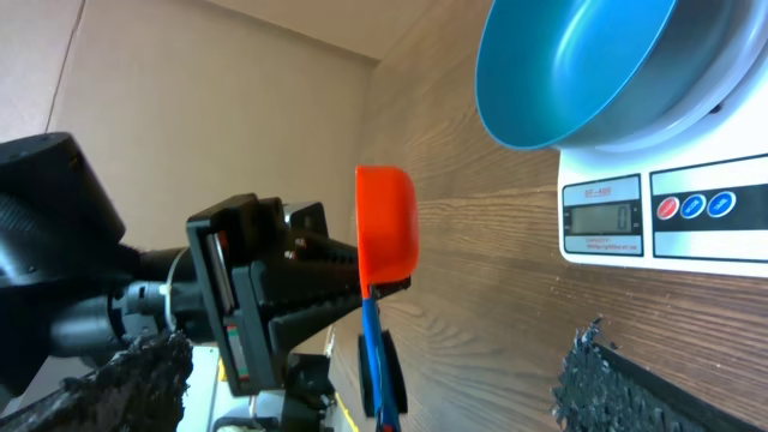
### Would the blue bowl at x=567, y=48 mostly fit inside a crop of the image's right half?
Yes.

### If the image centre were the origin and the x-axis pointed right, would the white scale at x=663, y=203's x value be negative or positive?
Positive.

